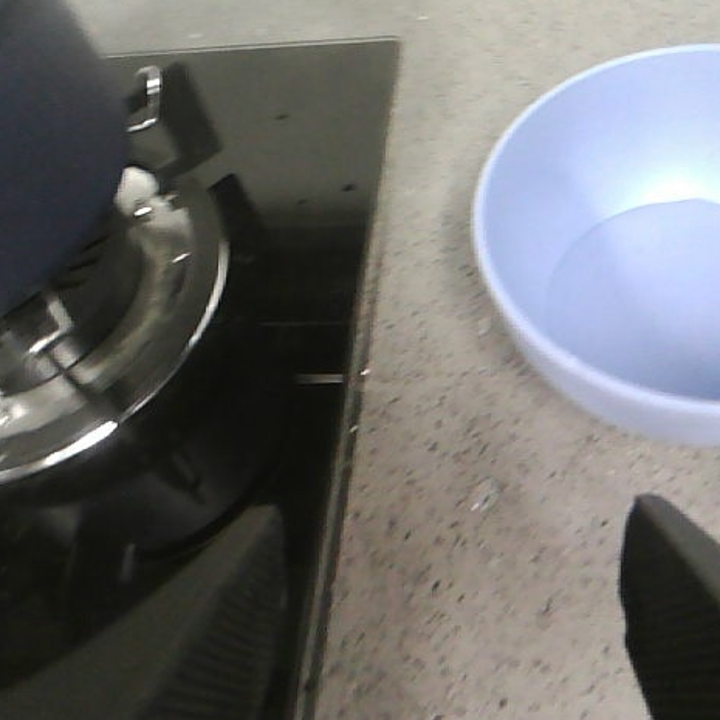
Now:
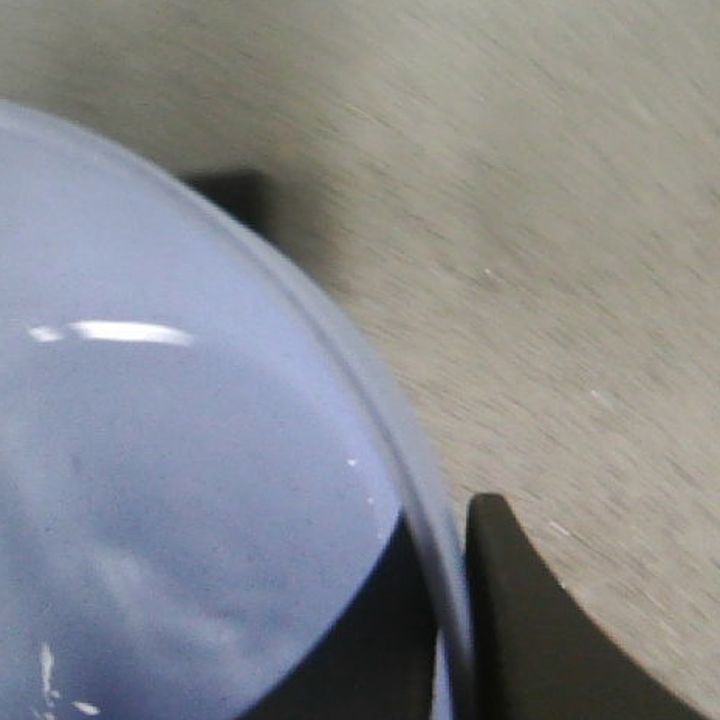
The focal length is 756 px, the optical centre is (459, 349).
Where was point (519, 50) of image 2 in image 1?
out of view
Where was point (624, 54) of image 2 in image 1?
out of view
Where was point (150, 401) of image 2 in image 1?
out of view
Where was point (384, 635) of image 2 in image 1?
on the gripper
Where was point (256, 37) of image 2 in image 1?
out of view
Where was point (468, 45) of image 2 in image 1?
out of view
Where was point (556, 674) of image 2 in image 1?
on the gripper
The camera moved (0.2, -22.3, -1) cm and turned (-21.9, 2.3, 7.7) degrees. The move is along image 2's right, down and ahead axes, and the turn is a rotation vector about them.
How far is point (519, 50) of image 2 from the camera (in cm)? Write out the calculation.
In image 1: out of view, so can't triangulate
Estimated depth ~ 32.9 cm
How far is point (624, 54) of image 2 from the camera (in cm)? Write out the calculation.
In image 1: out of view, so can't triangulate
Estimated depth ~ 32.3 cm
